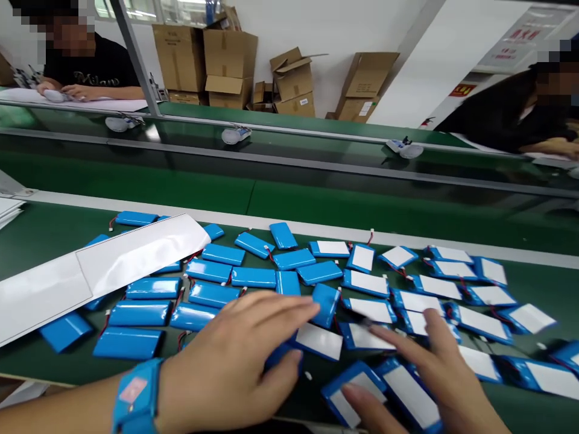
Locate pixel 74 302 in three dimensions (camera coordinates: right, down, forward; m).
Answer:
(-0.268, 0.146, 0.182)

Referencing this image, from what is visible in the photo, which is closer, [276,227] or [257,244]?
[257,244]

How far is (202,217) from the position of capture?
13.26 inches

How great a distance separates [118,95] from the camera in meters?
0.744

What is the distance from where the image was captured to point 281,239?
35.2cm

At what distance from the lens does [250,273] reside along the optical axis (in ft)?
0.947

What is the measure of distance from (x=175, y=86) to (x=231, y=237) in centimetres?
236.6

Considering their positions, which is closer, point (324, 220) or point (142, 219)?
point (142, 219)

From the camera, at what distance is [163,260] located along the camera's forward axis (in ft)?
0.840

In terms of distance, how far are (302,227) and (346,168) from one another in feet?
1.312

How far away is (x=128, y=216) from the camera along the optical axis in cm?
29.7

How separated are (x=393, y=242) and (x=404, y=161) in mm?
608

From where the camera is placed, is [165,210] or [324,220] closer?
[165,210]

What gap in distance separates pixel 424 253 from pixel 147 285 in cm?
50.3

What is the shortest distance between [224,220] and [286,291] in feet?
0.626

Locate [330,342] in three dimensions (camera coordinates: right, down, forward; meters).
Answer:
(0.045, 0.196, 0.238)

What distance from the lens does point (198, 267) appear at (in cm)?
27.2

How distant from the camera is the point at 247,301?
0.658 ft

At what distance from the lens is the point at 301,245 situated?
362mm

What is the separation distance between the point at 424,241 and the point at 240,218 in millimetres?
373

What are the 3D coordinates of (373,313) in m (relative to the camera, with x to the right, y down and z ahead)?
(0.110, 0.175, 0.291)
